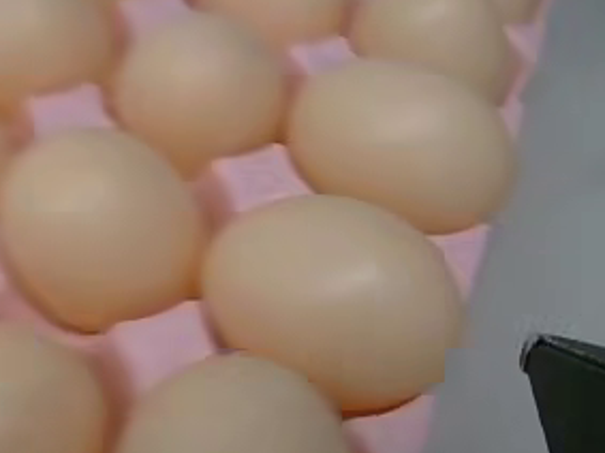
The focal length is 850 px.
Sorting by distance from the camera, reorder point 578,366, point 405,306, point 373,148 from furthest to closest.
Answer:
point 373,148 > point 405,306 > point 578,366

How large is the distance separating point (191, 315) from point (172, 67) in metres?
0.054

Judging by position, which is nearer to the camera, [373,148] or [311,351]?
[311,351]

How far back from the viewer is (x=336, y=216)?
15.0 cm

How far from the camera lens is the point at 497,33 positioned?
0.700 ft

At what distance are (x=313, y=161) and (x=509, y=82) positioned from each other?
2.62 inches

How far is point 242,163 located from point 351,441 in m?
0.063

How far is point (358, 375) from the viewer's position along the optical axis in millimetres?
142

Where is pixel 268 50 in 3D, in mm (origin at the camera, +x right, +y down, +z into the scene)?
(-8, -39, 193)

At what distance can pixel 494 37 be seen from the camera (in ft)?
0.695

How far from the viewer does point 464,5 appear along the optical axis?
209mm

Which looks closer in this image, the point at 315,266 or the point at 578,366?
the point at 578,366

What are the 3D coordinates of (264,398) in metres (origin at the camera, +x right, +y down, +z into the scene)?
(-0.006, 0.025, 0.121)

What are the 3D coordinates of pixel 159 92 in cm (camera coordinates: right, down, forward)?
(-2.9, -2.7, 17.2)

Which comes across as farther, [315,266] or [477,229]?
[477,229]

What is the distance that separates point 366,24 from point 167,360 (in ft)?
0.341

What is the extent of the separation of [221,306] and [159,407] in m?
0.031

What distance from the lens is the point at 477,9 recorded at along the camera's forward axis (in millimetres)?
211

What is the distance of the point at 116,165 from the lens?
0.499 ft

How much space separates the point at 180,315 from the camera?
0.492 feet

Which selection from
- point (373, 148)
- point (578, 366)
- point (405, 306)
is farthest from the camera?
point (373, 148)

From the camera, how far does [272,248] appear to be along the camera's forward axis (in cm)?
14.8
